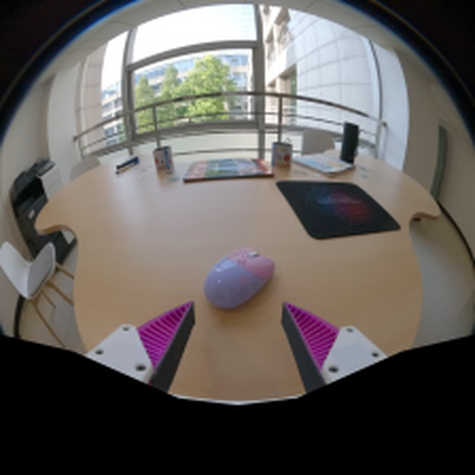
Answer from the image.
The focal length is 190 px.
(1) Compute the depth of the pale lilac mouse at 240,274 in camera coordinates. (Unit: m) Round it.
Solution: 0.21 m
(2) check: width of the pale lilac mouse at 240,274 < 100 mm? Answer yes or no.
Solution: yes
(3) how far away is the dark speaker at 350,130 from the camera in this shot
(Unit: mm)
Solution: 633 mm
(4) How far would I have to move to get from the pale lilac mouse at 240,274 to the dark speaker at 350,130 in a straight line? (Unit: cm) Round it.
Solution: 86 cm
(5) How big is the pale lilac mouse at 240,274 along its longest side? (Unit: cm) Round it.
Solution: 8 cm
